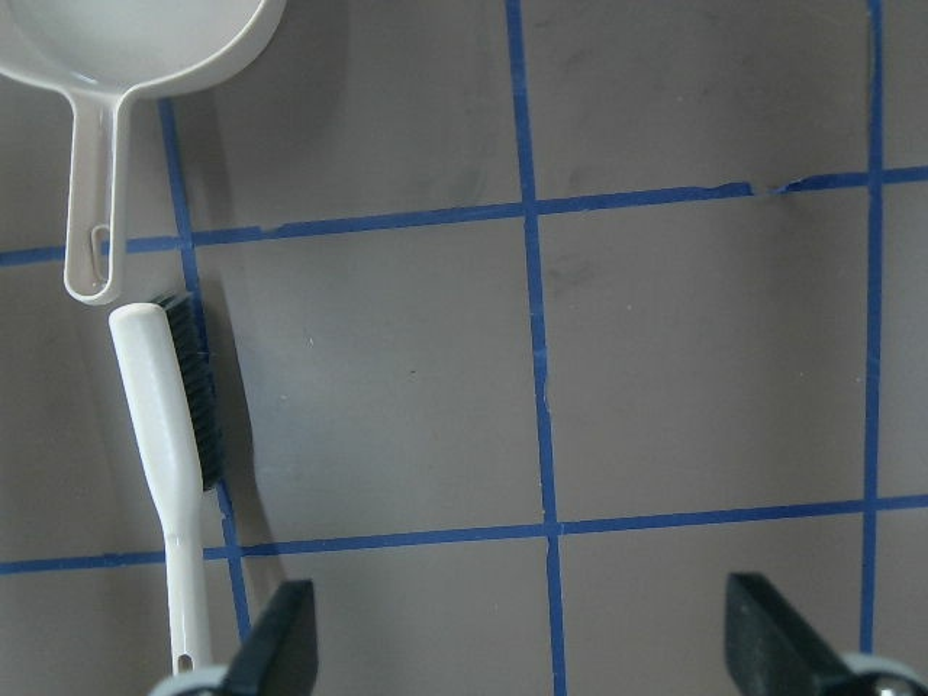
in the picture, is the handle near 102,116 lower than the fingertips no
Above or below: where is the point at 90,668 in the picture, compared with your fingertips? below
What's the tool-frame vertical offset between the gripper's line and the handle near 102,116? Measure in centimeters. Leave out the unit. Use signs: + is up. 17.6
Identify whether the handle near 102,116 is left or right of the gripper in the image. left
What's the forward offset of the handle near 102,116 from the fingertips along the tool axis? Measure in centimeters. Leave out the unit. 26.7
